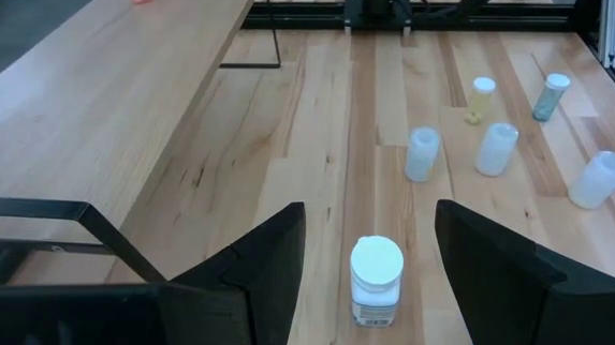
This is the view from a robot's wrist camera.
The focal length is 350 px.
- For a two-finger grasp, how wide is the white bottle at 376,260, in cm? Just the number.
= 3.5
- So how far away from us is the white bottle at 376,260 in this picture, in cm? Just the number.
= 25.7
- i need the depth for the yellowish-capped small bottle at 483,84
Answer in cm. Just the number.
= 43.1
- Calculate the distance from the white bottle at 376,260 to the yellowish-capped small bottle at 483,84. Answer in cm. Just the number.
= 28.6
